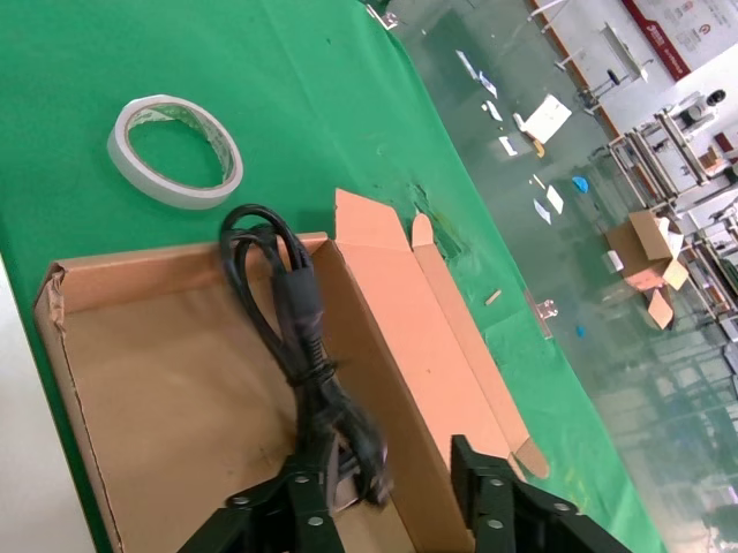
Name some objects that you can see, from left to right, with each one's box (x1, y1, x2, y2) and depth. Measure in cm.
- open brown cardboard box: [36, 191, 548, 553]; 25.2 cm
- white tape roll: [107, 94, 243, 210]; 28.5 cm
- white paper sheet: [522, 94, 572, 144]; 368.7 cm
- white paper sheet: [547, 185, 564, 214]; 384.6 cm
- blue plastic scrap: [572, 176, 589, 194]; 464.1 cm
- brown cardboard carton: [605, 211, 688, 291]; 370.1 cm

